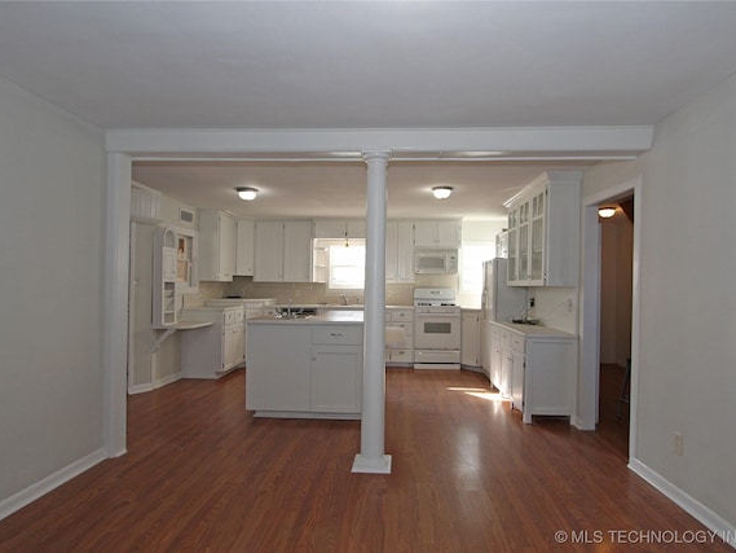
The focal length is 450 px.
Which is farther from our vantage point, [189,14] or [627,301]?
[627,301]

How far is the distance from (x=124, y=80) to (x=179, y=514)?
95.2 inches

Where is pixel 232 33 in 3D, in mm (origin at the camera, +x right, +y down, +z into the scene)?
(-592, -1062, 1987)

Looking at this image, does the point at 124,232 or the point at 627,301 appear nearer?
the point at 124,232

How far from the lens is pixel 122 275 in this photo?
11.2ft

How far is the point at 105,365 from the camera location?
3.35m

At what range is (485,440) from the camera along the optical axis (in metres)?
3.74

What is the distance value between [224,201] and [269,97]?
3.61 m

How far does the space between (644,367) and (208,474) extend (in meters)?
3.08

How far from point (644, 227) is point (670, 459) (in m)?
1.53

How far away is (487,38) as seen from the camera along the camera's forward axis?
1.97 meters

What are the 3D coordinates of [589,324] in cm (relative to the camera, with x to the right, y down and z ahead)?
(202, 44, 408)

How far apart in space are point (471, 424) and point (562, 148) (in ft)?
8.30

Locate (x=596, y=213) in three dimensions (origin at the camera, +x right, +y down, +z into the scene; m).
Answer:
(2.11, -0.58, 4.12)

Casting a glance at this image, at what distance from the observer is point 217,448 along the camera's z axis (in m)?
3.54

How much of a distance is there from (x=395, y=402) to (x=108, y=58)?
3943 mm

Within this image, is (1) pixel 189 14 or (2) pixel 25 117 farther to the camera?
(2) pixel 25 117

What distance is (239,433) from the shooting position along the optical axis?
3920mm

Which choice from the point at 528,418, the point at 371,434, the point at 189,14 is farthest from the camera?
the point at 528,418

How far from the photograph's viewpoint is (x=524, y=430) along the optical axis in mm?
4021

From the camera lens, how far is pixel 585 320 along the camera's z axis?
408 cm

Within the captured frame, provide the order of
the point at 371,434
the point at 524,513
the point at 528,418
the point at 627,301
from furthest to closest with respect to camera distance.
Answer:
1. the point at 627,301
2. the point at 528,418
3. the point at 371,434
4. the point at 524,513

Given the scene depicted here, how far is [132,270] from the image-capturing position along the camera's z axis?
5225 millimetres
